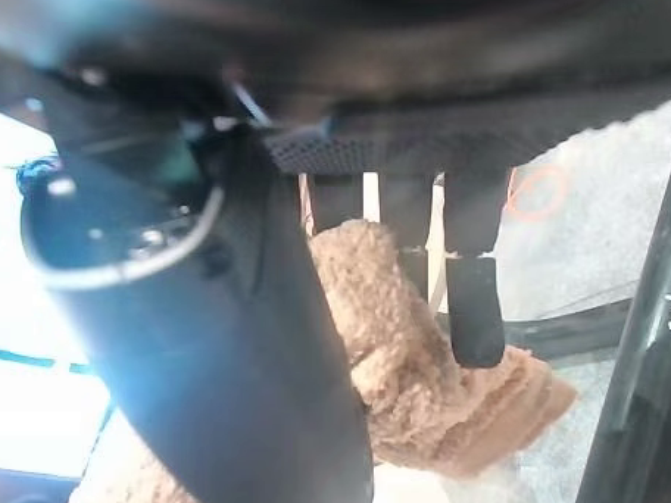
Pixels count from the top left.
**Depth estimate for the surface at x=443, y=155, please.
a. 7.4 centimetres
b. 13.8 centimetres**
a. 7.4 centimetres

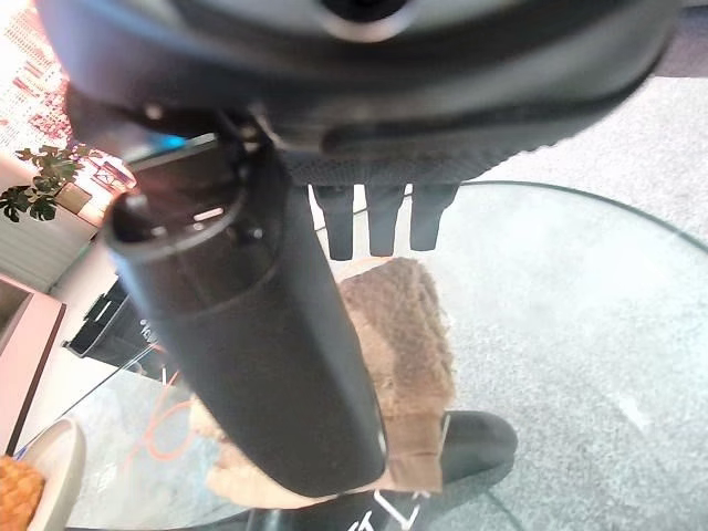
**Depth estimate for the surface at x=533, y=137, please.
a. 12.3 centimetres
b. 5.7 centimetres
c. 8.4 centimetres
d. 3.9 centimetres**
b. 5.7 centimetres

